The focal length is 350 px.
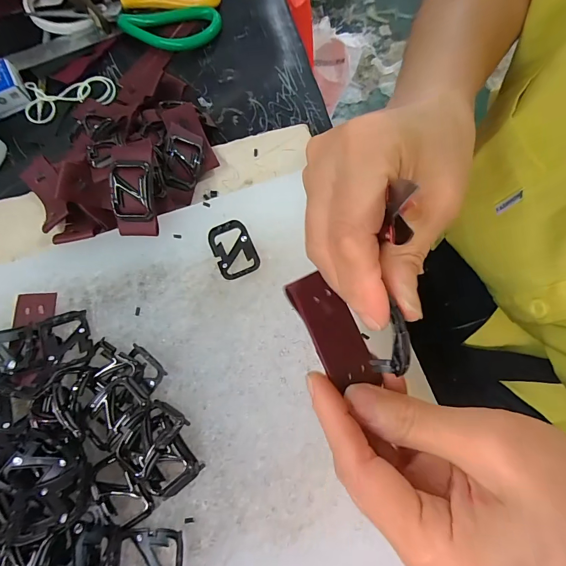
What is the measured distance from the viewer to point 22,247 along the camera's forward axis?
0.892 feet

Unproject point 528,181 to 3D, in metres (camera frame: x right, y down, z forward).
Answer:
(0.155, -0.064, 0.221)

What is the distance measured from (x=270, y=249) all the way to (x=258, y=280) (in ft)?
0.081

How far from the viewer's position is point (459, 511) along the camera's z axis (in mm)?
119

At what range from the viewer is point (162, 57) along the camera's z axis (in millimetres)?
359

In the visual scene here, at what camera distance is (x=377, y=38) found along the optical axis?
1.426 meters

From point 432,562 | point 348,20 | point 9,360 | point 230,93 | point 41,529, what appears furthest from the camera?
point 348,20

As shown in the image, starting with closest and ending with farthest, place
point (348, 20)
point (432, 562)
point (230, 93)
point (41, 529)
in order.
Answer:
point (432, 562), point (41, 529), point (230, 93), point (348, 20)

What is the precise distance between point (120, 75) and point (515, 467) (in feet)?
1.432

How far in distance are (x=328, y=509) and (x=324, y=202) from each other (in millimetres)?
167

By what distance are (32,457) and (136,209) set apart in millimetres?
157

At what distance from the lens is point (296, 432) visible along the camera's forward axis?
8.13 inches

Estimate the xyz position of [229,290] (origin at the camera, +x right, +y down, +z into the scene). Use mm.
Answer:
(-36, 5, 234)

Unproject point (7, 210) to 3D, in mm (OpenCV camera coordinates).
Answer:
(-223, -59, 283)

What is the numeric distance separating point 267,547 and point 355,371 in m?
0.116

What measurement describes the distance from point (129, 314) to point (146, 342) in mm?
23

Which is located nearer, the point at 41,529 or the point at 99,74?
the point at 41,529

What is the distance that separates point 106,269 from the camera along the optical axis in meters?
0.242

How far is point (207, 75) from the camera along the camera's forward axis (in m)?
0.351

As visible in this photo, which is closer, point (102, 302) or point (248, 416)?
point (248, 416)

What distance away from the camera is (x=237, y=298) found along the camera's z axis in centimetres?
23.2

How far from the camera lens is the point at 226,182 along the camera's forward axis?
283mm
